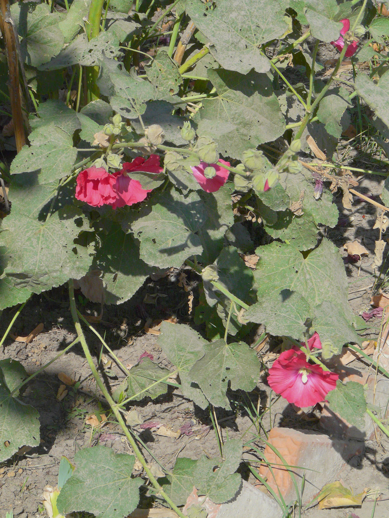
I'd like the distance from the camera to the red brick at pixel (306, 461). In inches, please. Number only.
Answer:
41.0
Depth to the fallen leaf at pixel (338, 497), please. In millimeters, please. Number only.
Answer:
1032
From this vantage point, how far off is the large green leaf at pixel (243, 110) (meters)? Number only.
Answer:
1.087
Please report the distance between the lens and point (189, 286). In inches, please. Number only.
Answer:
50.5
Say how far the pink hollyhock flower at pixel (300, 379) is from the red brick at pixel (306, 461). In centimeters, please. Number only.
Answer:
16.1
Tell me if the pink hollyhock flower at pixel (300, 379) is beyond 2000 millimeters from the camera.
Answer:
no
